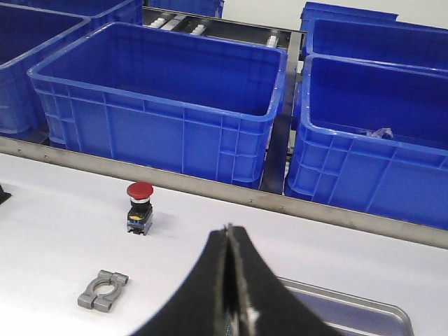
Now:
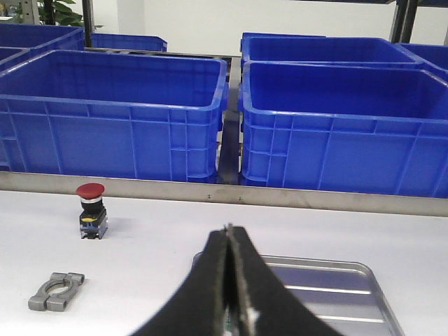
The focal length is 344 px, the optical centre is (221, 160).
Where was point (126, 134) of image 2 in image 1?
[177, 131]
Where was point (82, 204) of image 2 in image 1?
[132, 202]
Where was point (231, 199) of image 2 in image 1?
[273, 206]
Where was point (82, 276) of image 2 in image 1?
[126, 277]
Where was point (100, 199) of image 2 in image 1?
[148, 200]
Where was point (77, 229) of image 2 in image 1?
[124, 222]
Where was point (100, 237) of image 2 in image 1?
[145, 233]
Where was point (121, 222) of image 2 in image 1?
[165, 219]
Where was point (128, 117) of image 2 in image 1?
[182, 116]
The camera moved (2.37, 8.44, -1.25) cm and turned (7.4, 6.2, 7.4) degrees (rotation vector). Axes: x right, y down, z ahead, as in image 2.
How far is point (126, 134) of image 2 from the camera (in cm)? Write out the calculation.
In image 1: (177, 131)
Lens distortion: small
With the camera's turn undone = (177, 131) rotated by (-7.4, -6.2, -7.4) degrees = (138, 184)
Disparity in y = 184 - 134 = 50 px
Pixels from centre = 184 - 160 = 24 px
Depth = (focal length * move down - pixels from centre * move ahead) / disparity = (344 * 8.44 - 24 * (-1.25)) / 50 = (2903.36 - (-30)) / 50 = 2933.36 / 50 = 58.7 cm
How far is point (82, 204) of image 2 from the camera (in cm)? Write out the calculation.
In image 1: (132, 202)
Lens distortion: small
With the camera's turn undone = (132, 202) rotated by (-7.4, -6.2, -7.4) degrees = (98, 265)
Disparity in y = 265 - 204 = 61 px
Pixels from centre = 265 - 160 = 105 px
Depth = (focal length * move down - pixels from centre * move ahead) / disparity = (344 * 8.44 - 105 * (-1.25)) / 61 = (2903.36 - (-131.25)) / 61 = 3034.61 / 61 = 49.7 cm
